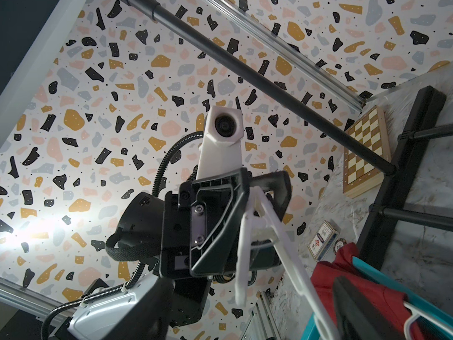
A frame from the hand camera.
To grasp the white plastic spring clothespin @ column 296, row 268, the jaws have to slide right.
